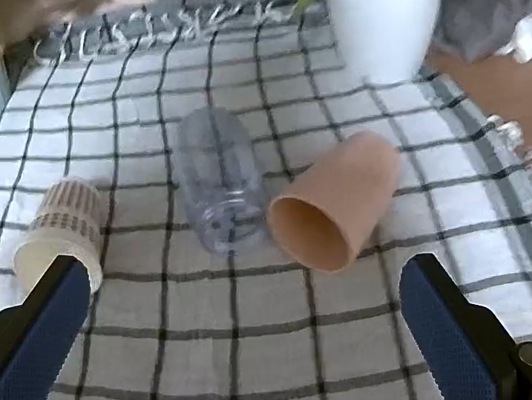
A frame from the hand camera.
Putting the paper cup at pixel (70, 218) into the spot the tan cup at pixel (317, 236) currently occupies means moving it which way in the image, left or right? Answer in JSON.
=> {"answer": "right"}
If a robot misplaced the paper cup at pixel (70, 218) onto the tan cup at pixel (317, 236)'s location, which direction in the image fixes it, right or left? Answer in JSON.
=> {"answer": "left"}
